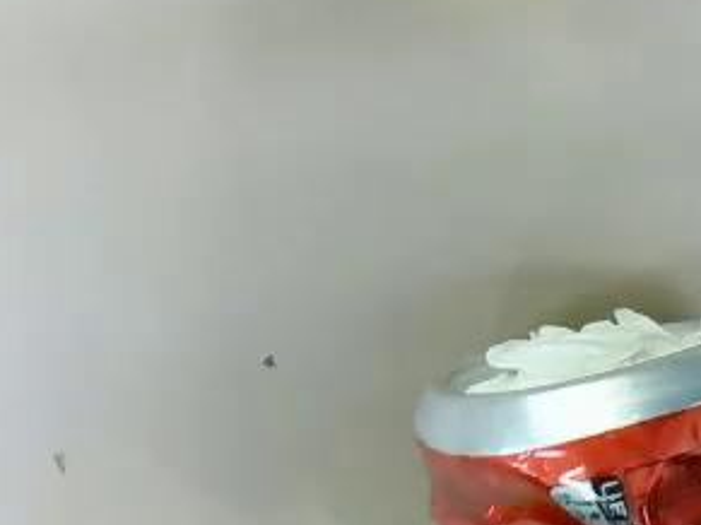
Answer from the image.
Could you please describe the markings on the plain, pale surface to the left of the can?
A couple of small dark specks
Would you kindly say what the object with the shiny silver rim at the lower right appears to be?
It appears to be a red can with white material in its top.
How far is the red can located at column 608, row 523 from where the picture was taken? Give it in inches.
roughly 3.8 inches
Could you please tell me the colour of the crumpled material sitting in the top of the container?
The crumpled material is white.
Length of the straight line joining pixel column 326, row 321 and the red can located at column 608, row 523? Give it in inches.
roughly 2.8 inches
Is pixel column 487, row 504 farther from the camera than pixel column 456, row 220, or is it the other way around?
pixel column 456, row 220
